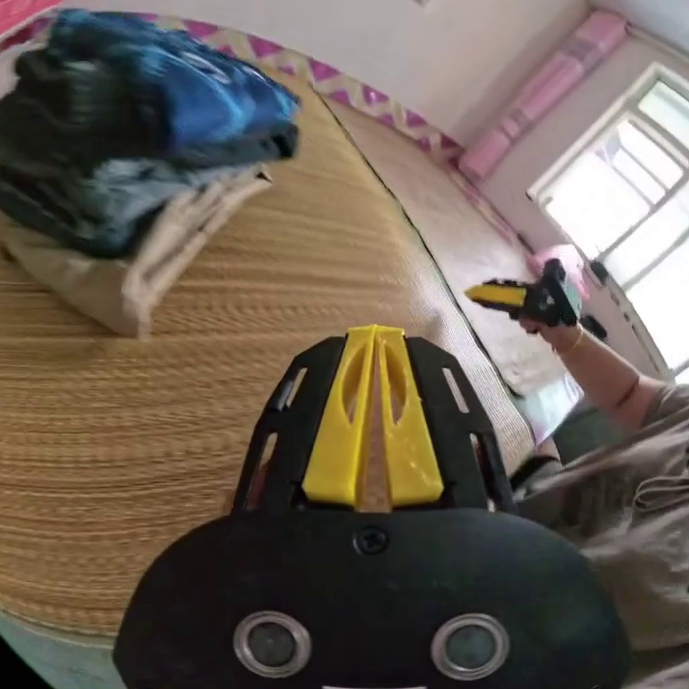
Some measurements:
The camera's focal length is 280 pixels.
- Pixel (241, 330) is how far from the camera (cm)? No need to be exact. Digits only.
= 31
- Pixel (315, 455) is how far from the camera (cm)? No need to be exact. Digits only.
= 7
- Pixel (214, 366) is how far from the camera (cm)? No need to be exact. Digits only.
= 27
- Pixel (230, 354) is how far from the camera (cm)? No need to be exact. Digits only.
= 29
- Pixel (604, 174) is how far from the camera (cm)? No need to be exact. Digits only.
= 142
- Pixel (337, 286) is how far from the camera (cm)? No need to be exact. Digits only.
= 43
